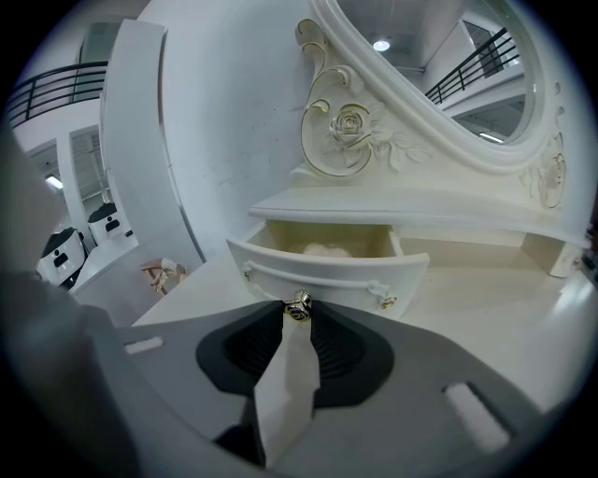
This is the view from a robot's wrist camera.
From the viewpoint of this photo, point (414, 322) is 11.2 centimetres away.
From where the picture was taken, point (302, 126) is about 20.2 centimetres away.
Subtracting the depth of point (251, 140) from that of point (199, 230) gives 30.8 centimetres.
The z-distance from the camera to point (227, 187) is 41.1 centimetres.
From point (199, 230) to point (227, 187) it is 36.0 centimetres.
